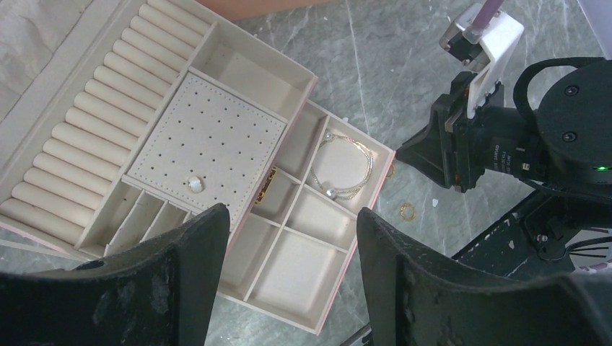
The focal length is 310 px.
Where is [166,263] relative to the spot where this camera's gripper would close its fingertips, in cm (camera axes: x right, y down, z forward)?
(-3.1, 0.6, -6.7)

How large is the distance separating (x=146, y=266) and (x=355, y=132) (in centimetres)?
30.1

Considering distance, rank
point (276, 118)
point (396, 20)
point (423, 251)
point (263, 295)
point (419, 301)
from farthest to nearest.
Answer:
point (396, 20) > point (263, 295) > point (276, 118) > point (423, 251) > point (419, 301)

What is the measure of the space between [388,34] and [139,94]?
314 millimetres

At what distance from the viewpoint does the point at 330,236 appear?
357 mm

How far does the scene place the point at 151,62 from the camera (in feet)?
0.877

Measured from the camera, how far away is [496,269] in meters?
0.417

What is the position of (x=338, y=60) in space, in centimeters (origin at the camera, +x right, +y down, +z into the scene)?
(4.1, -14.3, 38.8)

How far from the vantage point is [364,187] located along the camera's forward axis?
0.373 metres

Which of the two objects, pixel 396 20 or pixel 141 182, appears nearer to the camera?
pixel 141 182

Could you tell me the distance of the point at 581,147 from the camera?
6.57 inches

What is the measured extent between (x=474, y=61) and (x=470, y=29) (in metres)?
0.025

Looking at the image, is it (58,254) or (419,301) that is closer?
(419,301)

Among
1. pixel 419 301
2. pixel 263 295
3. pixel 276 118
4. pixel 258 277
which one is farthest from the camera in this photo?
pixel 263 295

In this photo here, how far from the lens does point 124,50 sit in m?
0.262

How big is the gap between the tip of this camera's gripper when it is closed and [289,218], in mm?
198

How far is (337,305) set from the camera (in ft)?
1.174

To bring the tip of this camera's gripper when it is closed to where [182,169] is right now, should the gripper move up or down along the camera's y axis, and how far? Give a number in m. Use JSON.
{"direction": "up", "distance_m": 0.022}

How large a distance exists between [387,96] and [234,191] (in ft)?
0.796

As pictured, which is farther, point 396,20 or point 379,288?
point 396,20

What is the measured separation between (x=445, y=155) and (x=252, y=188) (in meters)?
0.181

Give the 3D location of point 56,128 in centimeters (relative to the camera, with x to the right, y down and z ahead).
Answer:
(-19.5, -3.6, 24.2)

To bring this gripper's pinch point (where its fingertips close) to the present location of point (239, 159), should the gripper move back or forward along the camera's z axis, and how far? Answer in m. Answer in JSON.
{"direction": "forward", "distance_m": 0.122}

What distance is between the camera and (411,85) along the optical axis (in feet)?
1.350

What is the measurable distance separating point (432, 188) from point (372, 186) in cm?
9.9

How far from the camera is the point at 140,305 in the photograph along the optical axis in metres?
0.069

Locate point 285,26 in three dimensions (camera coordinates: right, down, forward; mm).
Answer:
(-24, -179, 374)
